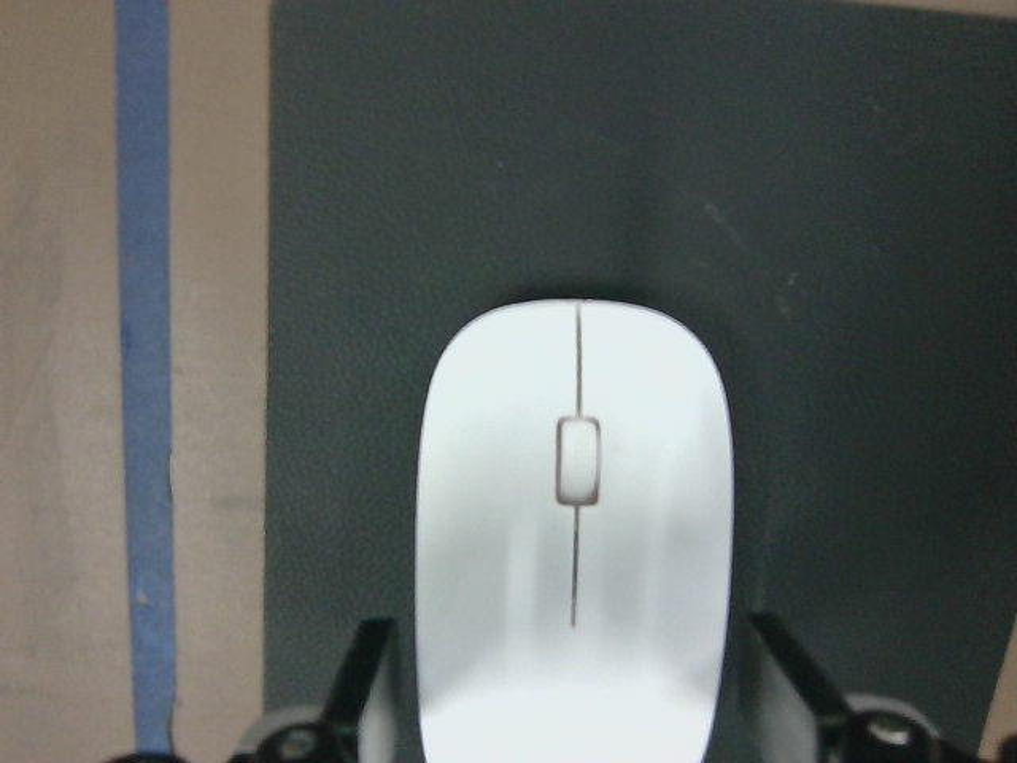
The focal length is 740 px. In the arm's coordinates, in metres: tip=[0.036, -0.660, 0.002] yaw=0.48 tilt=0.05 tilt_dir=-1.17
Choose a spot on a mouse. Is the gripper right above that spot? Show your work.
Mouse: at (577, 468)
Going straight down, the gripper lands at: (566, 647)
Error right in the image ≈ 0.001 m
Error up in the image ≈ 0.047 m
Image right, in the arm's axes = (cos(yaw), sin(yaw)) = (cos(0.48), sin(0.48)) = (0.887, 0.462)
Image up, in the arm's axes = (-sin(yaw), cos(yaw)) = (-0.462, 0.887)
Move = error right × image right + error up × image up = 0.001 × (0.887, 0.462) + 0.047 × (-0.462, 0.887) = (-0.021, 0.042) m
Target = tip + move = (0.036, -0.660) + (-0.021, 0.042) = (0.015, -0.618) m
Distance to move = √((-0.021)² + 0.042²) = 0.047 m
Lined up (within 0.02 m)? 0.047 ≥ 0.02, so no
